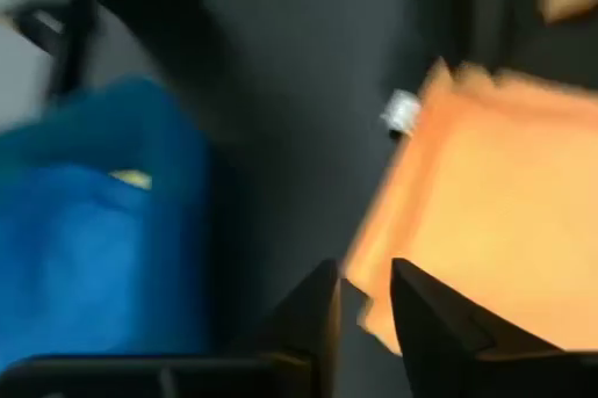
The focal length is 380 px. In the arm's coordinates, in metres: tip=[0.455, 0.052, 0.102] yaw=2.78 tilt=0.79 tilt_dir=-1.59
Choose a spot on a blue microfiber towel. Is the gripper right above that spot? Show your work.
Blue microfiber towel: at (81, 250)
Where the gripper would land: (412, 316)
Error right in the picture: about -0.197 m
Error up in the picture: about 0.042 m
Picture right, in the arm's axes = (cos(yaw), sin(yaw)) = (cos(2.78), sin(2.78)) = (-0.935, 0.354)
Picture up, in the arm's axes = (-sin(yaw), cos(yaw)) = (-0.354, -0.935)
Move = error right * picture right + error up * picture up = -0.197 * (-0.935, 0.354) + 0.042 * (-0.354, -0.935) = (0.169, -0.109) m
Goal = tip + move = (0.455, 0.052) + (0.169, -0.109) = (0.624, -0.057) m
Length of the move = sqrt(0.169^2 + (-0.109)^2) = 0.201 m
Lined up (within 0.02 m)? 0.201 >= 0.02, so no
